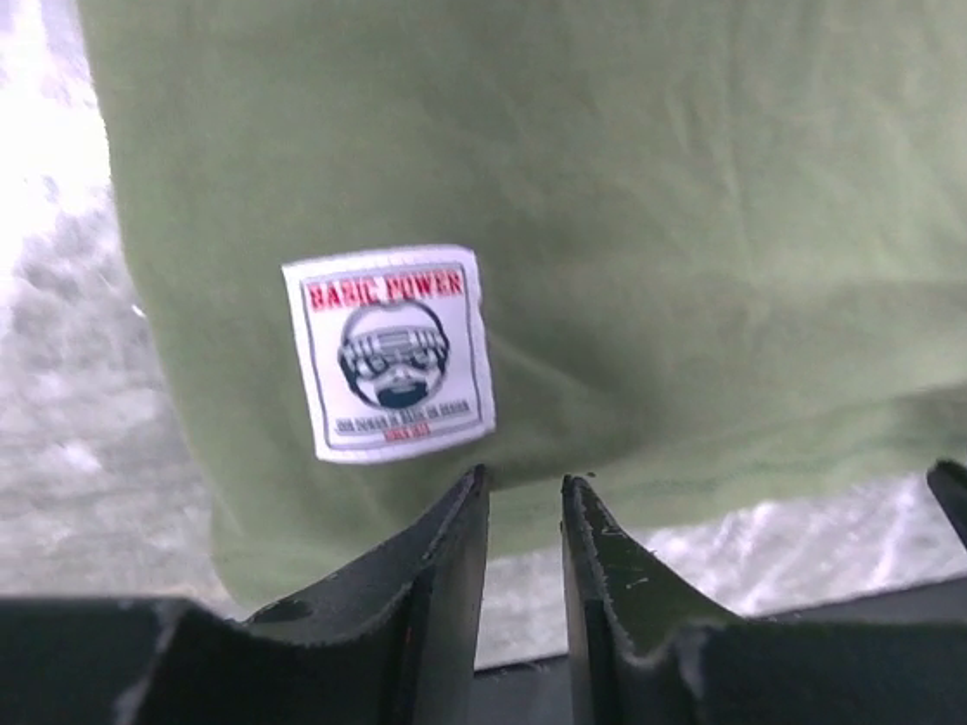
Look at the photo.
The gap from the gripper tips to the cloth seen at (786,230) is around 9.4 centimeters.
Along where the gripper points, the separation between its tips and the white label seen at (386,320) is 2.0 centimeters.
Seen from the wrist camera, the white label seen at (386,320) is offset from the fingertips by 2.8 centimeters left.
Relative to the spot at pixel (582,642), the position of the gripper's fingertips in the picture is higher.
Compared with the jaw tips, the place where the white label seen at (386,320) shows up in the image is higher.
